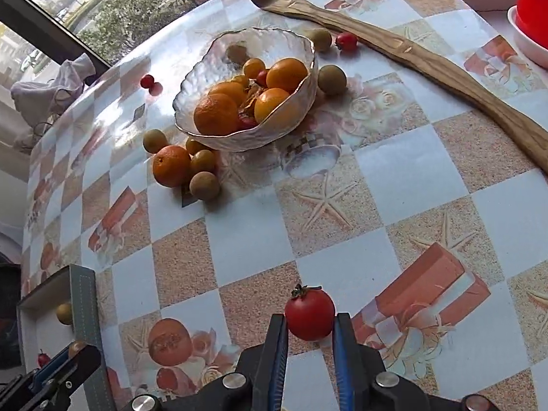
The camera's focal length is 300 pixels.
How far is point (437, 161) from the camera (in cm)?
19.6
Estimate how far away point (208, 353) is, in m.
0.216
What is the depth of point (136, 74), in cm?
34.1
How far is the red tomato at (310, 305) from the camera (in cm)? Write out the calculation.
True size: about 2.3 cm
Edges: (305, 340), (313, 287)
Apparent size = sqrt((313 - 305)^2 + (340 - 287)^2) = 54 px
Distance from the camera = focal length * true size / apparent size = 300 * 2.3 / 54 = 12.8 cm
